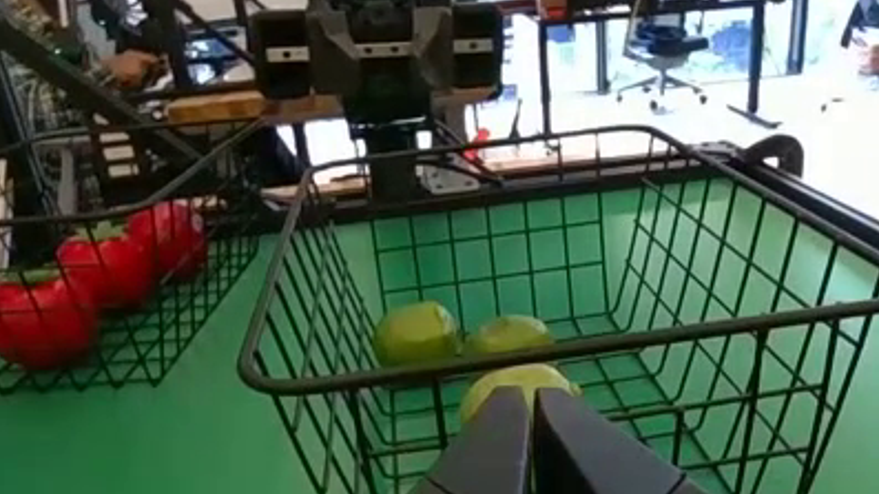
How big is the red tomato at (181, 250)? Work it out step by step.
Physical size ≈ 6.9 cm
Edge pixels: (153, 207), (197, 274)
Size in the image = √((197 - 153)² + (274 - 207)²) = 80 px
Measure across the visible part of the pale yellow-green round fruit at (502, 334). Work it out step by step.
Physical size ≈ 4.6 cm
Edge pixels: (468, 339), (547, 329)
Size in the image = √((547 - 468)² + (339 - 329)²) = 80 px
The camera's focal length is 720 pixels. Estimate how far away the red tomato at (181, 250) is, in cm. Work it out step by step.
Depth = focal length · physical size / size in the image = 720 · 6.9 / 80 = 62.1 cm
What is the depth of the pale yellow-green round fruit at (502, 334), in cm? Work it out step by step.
Depth = focal length · physical size / size in the image = 720 · 4.6 / 80 = 41.4 cm
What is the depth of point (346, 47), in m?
0.521
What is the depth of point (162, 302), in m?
0.601
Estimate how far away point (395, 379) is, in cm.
21.6
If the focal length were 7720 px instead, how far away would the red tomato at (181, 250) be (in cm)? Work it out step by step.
Depth = focal length · physical size / size in the image = 7720 · 6.9 / 80 = 665.9 cm
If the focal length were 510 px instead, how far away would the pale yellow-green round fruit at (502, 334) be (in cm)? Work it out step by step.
Depth = focal length · physical size / size in the image = 510 · 4.6 / 80 = 29.3 cm
